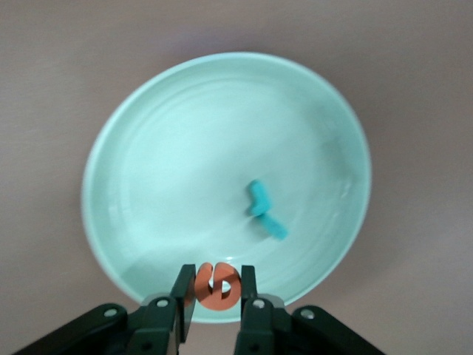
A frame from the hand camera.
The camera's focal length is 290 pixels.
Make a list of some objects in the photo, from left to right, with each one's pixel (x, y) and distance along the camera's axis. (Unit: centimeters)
light green plate: [166, 177], 20.2 cm
teal plastic piece: [261, 203], 21.6 cm
teal plastic piece: [273, 228], 22.5 cm

